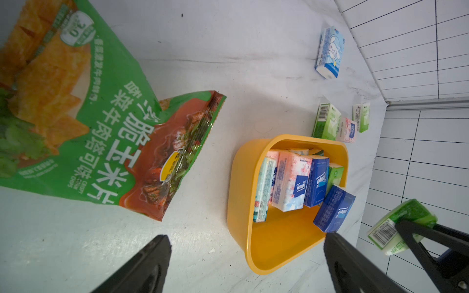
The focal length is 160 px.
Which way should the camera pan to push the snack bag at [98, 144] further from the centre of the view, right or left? right
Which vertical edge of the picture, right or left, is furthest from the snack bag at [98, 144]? right
